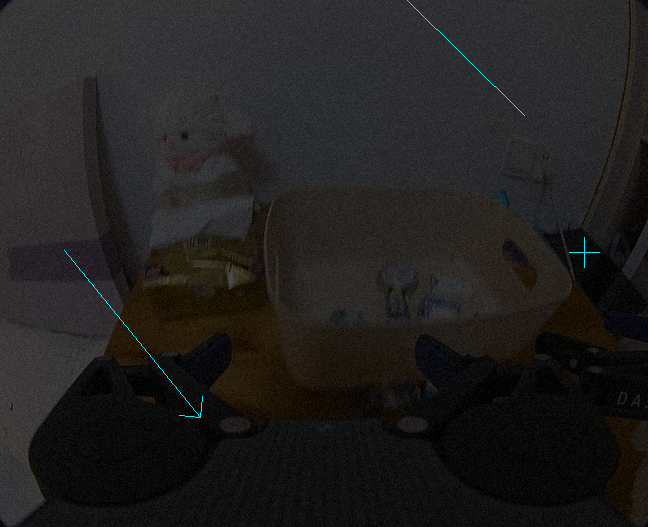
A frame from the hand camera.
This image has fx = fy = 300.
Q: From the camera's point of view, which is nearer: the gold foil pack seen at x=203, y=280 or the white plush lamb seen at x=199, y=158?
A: gold foil pack
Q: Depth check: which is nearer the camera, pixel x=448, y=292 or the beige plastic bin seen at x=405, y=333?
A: beige plastic bin seen at x=405, y=333
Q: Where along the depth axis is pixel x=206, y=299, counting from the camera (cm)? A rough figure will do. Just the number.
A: 32
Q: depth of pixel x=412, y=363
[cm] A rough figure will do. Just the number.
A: 23
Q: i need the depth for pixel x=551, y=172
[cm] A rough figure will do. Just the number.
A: 52
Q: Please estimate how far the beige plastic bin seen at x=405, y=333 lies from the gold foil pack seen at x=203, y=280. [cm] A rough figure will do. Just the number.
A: 22
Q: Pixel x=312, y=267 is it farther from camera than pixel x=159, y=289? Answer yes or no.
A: Yes
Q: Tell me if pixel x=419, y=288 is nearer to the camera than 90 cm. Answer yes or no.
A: Yes
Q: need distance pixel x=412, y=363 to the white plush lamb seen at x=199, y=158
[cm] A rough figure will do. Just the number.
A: 36
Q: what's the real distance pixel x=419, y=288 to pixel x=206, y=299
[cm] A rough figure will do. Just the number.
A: 27
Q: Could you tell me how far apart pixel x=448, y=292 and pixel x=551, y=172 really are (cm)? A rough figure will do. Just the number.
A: 46
